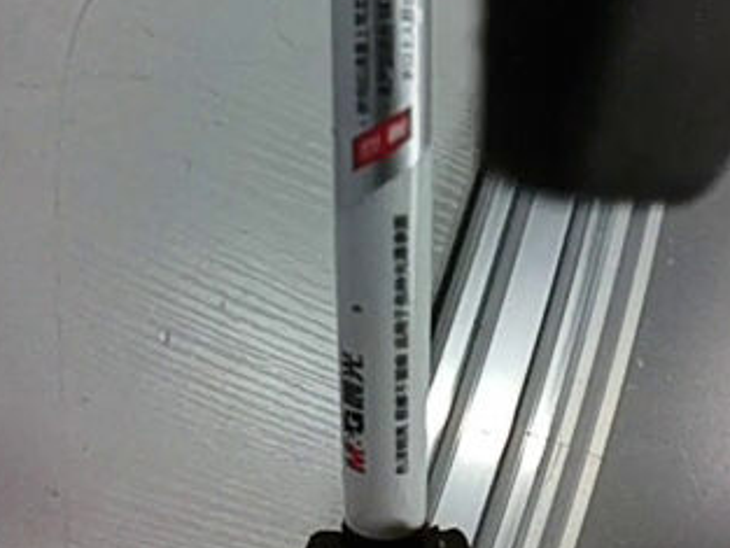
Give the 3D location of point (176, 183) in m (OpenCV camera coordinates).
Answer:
(-0.068, -0.032, 0.278)

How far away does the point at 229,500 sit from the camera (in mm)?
275

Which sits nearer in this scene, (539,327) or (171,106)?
(171,106)

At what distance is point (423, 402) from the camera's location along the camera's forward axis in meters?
0.09

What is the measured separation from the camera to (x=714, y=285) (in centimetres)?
36.1

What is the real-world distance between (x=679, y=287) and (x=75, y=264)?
0.858 feet

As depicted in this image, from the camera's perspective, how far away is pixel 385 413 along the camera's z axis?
86mm

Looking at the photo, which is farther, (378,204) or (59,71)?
(59,71)

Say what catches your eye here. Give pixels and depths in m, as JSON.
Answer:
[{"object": "white marker", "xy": [381, 75], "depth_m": 0.078}, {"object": "aluminium rail", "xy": [544, 334], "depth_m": 0.320}]

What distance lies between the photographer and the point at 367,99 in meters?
0.08

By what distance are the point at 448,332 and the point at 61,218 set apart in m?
0.15

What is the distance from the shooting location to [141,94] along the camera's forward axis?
275 millimetres

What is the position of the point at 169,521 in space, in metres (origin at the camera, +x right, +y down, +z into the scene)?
(-0.068, 0.088, 0.266)

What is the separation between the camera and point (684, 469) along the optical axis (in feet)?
1.13

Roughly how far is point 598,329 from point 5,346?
23.3 centimetres

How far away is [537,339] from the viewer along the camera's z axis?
0.32m

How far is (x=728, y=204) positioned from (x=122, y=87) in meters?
0.29

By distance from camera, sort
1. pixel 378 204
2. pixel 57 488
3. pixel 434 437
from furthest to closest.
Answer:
pixel 434 437 → pixel 57 488 → pixel 378 204
